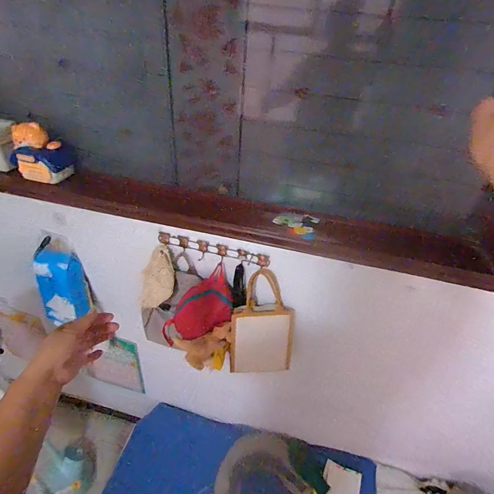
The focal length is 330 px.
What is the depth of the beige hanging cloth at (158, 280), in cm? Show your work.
Endpoints: (160, 244), (156, 307)
True span ≈ 25.4 cm
Span in the image = √((160 - 156)² + (307 - 244)²) = 63 px
Depth = focal length · true span / span in the image = 330 · 25.4 / 63 = 133.0 cm
